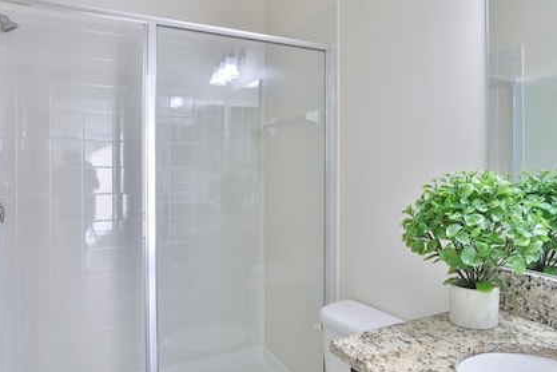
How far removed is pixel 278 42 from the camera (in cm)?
205

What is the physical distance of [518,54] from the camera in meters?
1.11

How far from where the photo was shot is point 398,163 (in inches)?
60.6

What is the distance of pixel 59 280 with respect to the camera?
2.44 metres

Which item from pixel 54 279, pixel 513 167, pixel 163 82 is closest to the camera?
pixel 513 167

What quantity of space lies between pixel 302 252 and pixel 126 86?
4.46 ft

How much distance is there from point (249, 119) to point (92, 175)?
0.92m

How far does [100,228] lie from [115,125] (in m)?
0.58

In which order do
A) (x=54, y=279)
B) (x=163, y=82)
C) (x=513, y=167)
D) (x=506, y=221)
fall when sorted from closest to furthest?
(x=506, y=221) → (x=513, y=167) → (x=163, y=82) → (x=54, y=279)

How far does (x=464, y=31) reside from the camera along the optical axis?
1254mm

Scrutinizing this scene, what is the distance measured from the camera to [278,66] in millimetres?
2157

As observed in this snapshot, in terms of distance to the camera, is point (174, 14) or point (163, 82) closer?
point (163, 82)

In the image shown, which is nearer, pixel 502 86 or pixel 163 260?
pixel 502 86

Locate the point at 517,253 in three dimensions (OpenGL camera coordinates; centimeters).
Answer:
(56, -16, -92)

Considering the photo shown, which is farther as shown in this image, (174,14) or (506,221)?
(174,14)

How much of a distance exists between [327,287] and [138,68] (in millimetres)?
1600

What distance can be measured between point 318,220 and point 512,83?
1183mm

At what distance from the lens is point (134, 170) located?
98.9 inches

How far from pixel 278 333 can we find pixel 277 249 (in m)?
0.47

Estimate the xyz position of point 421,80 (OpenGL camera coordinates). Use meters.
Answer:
(0.51, 0.37, -1.42)

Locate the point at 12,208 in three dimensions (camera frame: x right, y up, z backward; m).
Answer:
(-1.34, -0.11, -2.32)

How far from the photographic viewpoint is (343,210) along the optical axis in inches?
76.0

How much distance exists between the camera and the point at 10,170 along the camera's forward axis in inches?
90.8
